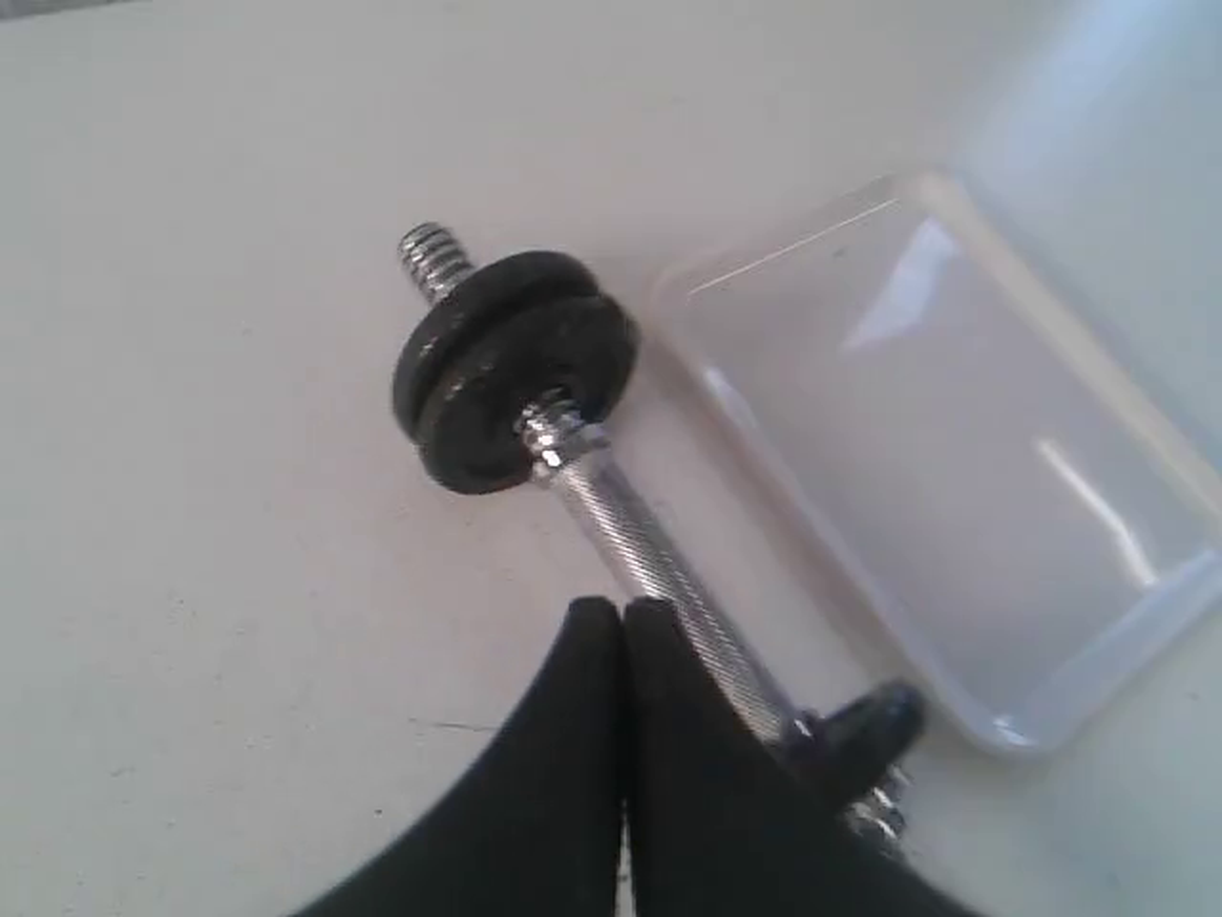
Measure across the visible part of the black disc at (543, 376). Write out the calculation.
Actual span ≈ 9.2 cm
Endpoints: (428, 469), (623, 312)
Span in pixels = √((623 − 428)² + (469 − 312)²) = 250 px
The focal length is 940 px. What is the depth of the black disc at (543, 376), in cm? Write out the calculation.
Distance from the camera = focal length × actual span / span in pixels = 940 × 9.2 / 250 = 34.6 cm
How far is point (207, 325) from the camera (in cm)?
39.6
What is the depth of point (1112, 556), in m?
0.423
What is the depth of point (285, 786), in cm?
31.9
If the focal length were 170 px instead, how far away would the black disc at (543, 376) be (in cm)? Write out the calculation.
Distance from the camera = focal length × actual span / span in pixels = 170 × 9.2 / 250 = 6.3 cm
